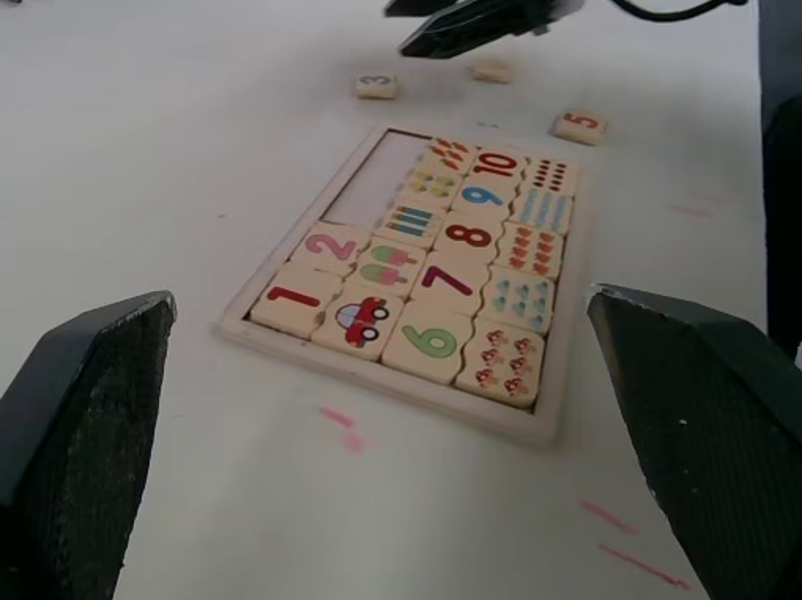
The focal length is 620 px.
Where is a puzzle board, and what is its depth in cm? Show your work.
Location: (424, 284)
Edge pixels: (301, 218), (576, 310)
Size in pixels = √((576 − 301)² + (310 − 218)²) = 290 px
Real size ≈ 13.0 cm
Depth = focal length × real size ÷ size in pixels = 620 × 13.0 ÷ 290 = 27.8 cm
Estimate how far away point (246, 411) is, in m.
0.21
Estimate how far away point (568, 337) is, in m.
0.24
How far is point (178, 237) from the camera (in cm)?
28.8
